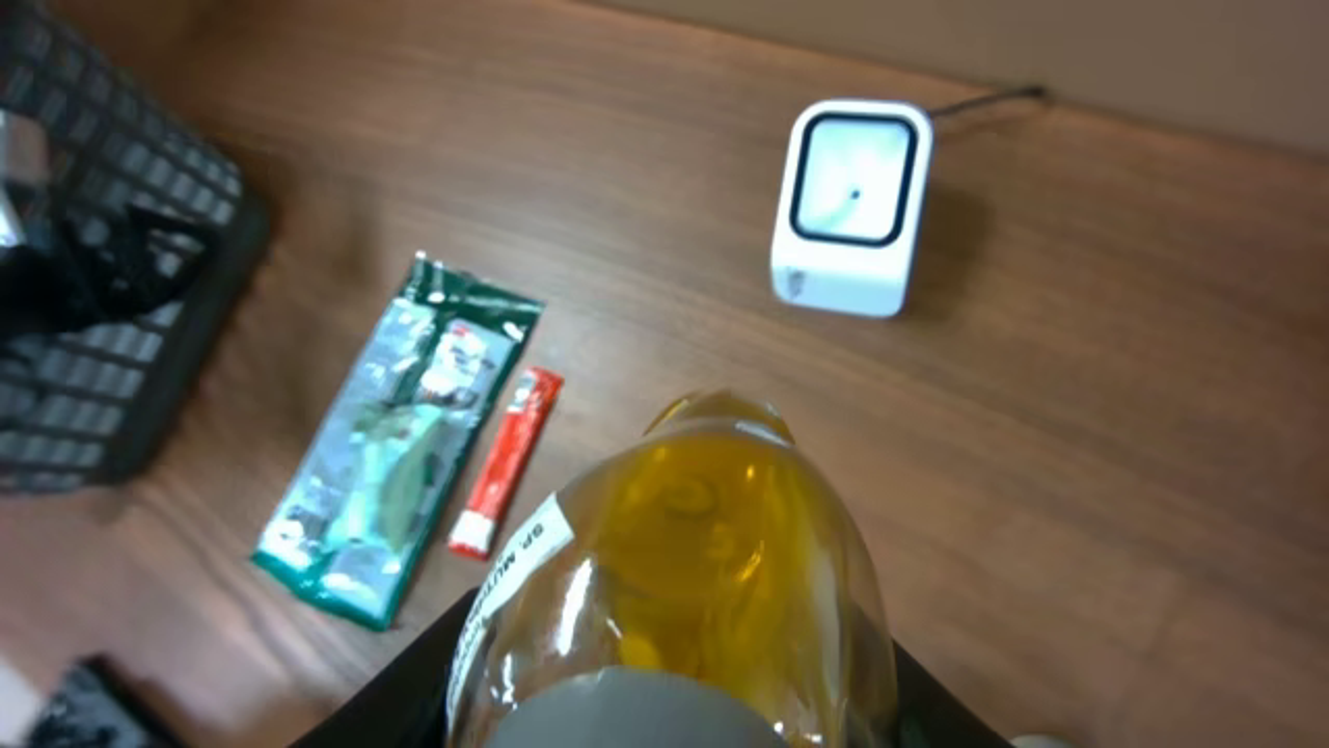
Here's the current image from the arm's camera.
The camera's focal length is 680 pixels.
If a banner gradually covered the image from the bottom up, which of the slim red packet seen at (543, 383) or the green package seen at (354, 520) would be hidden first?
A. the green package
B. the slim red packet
A. the green package
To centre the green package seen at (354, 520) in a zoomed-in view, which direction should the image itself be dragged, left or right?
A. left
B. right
B. right
